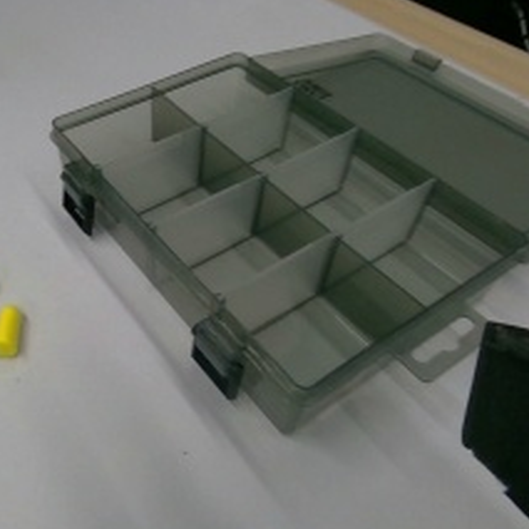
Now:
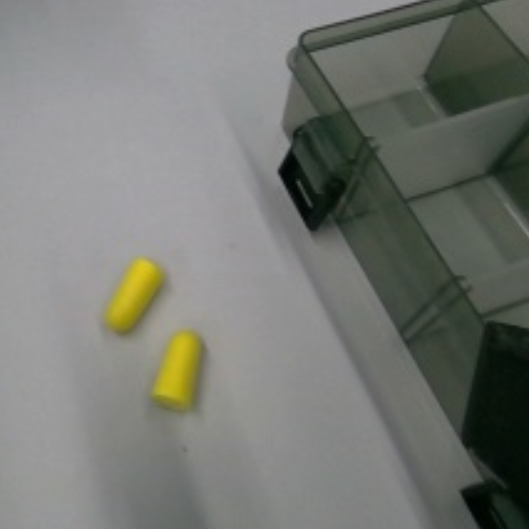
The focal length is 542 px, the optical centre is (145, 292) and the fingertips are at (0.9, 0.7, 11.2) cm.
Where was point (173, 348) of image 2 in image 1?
[0, 315]
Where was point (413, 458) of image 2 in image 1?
[166, 349]
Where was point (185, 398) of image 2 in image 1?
[12, 343]
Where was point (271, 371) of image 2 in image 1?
[72, 321]
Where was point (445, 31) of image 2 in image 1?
[151, 111]
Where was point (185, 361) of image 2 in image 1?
[10, 321]
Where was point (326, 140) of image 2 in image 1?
[78, 175]
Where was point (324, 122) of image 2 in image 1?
[74, 166]
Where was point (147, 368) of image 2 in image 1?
out of view
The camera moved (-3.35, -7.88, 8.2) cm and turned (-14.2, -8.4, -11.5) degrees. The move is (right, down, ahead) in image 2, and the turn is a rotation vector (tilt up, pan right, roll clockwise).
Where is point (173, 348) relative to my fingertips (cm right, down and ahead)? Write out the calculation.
Same point in image 1: (0, 315)
Lens distortion: small
Corrected for the turn = (0, 315) rotated by (14.2, 8.4, 11.5) degrees = (92, 159)
Shift in y = 159 - 348 = -189 px
Pixels from centre = 159 - 292 = -133 px
Depth = (focal length * move down - pixels from centre * move ahead) / shift = (542 * (-7.88) - (-133) * 8.2) / (-189) = (-4270.96 - (-1090.6)) / (-189) = -3180.36 / (-189) = 16.8 cm
Right of the camera = (x - centre x) * depth / focal length = (173 - 145) * 16.8 / 542 = 0.9 cm
Down from the camera = (y - centre y) * depth / focal length = (348 - 292) * 16.8 / 542 = 1.7 cm
Offset = (right, down, depth) - fingertips = (0.9, 1.7, 16.8) - (0.9, 0.7, 11.2) = (0.0, 1.0, 5.6) cm
Between the fingers? no
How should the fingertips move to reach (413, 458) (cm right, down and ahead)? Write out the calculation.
Same point in image 1: (166, 349)
Lens distortion: small
Corrected for the turn = (166, 349) rotated by (14.2, 8.4, 11.5) degrees = (248, 226)
Shift in y = 226 - 458 = -232 px
Pixels from centre = 226 - 292 = -66 px
Depth = (focal length * move down - pixels from centre * move ahead) / shift = (542 * (-7.88) - (-66) * 8.2) / (-232) = (-4270.96 - (-541.2)) / (-232) = -3729.76 / (-232) = 16.1 cm
Right of the camera = (x - centre x) * depth / focal length = (413 - 145) * 16.1 / 542 = 8.0 cm
Down from the camera = (y - centre y) * depth / focal length = (458 - 292) * 16.1 / 542 = 4.9 cm
Offset = (right, down, depth) - fingertips = (8.0, 4.9, 16.1) - (0.9, 0.7, 11.2) = (7.1, 4.2, 4.9) cm
Between the fingers? no
